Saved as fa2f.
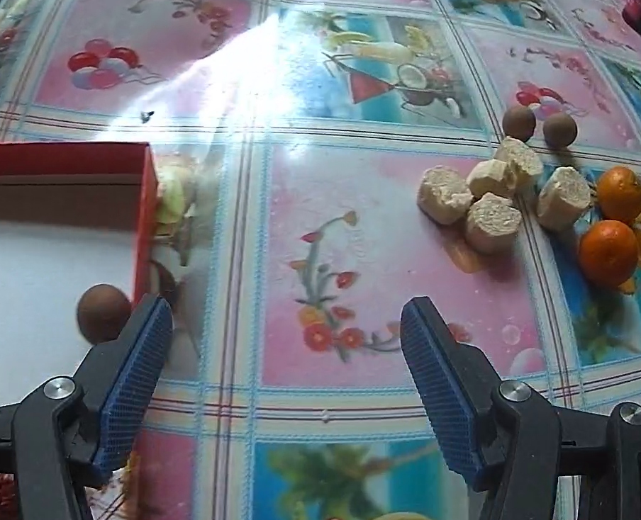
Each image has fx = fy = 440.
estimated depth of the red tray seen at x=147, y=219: 16.8cm
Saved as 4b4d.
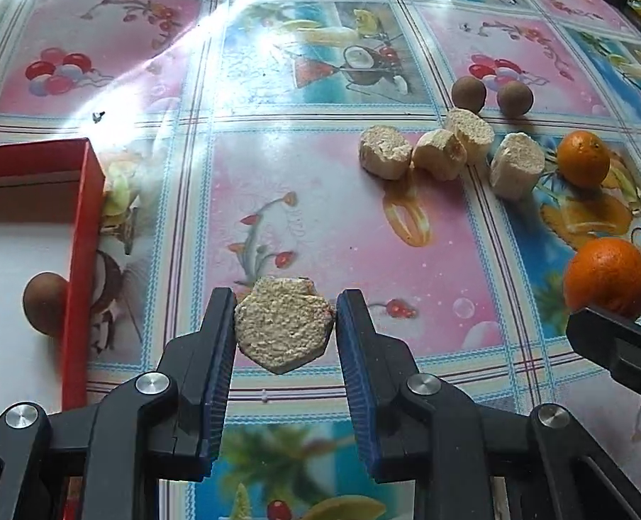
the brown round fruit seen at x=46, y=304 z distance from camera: 14.1cm
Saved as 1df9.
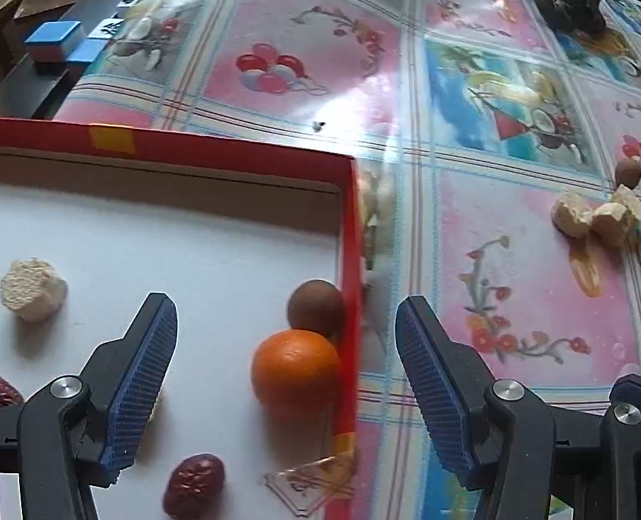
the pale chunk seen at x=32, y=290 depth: 15.6cm
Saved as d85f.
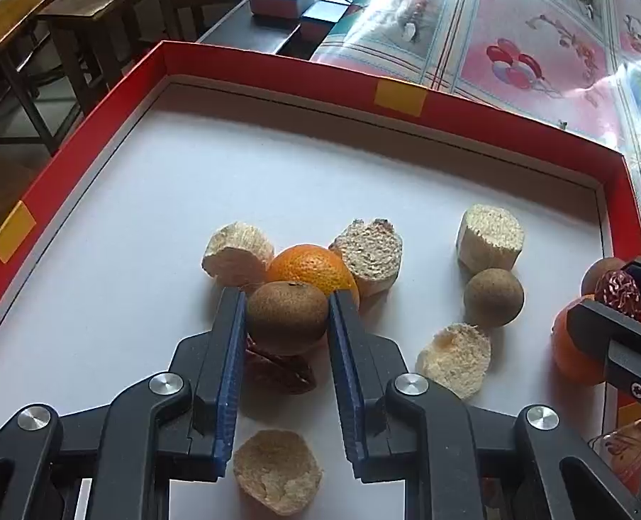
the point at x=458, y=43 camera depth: 24.8cm
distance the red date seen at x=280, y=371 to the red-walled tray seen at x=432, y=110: 14.3cm
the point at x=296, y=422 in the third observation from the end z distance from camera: 15.7cm
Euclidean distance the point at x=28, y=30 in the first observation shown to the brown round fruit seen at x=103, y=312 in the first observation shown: 21.5cm
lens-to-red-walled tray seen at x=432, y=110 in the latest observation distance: 20.1cm
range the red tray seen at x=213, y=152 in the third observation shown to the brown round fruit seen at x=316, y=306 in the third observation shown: 9.4cm
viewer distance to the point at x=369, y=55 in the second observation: 26.1cm
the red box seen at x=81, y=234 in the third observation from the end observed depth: 15.6cm
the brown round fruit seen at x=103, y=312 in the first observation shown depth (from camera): 14.3cm
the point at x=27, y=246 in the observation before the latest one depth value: 18.5cm
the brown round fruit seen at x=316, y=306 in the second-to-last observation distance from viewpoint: 17.1cm
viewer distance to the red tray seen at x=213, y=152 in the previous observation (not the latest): 20.6cm
